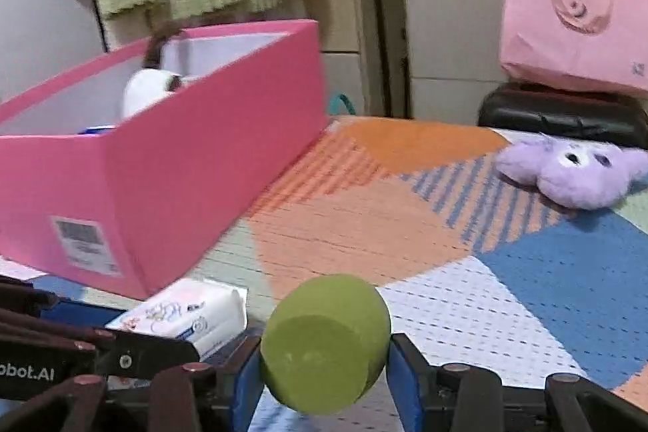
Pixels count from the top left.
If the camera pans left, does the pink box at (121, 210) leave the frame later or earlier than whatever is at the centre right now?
later
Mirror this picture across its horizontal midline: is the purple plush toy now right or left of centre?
right
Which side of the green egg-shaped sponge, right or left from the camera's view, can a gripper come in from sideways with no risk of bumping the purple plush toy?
left
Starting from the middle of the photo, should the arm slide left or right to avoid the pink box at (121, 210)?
right
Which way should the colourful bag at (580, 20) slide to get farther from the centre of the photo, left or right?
right
